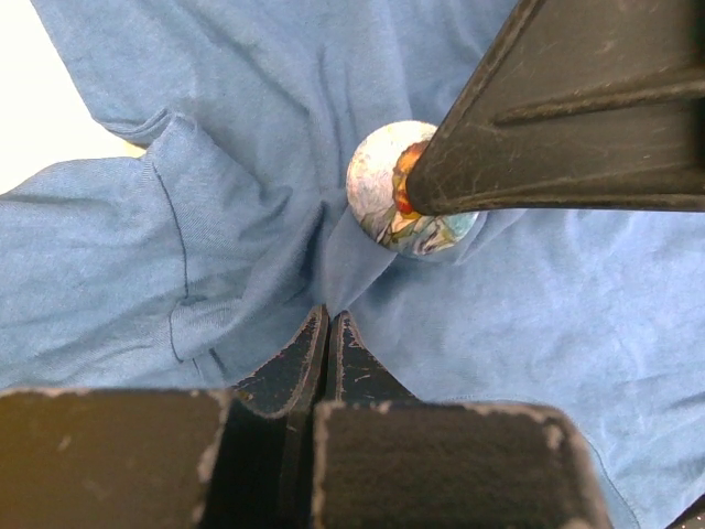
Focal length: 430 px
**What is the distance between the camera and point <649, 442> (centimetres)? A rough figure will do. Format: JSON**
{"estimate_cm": 25}

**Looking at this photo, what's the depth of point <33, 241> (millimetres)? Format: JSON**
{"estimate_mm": 139}

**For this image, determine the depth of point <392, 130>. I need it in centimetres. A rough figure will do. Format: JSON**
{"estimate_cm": 13}

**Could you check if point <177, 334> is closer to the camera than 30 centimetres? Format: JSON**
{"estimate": true}

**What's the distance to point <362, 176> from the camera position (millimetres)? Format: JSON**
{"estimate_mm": 137}

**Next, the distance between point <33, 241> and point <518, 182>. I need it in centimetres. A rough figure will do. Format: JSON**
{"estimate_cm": 15}

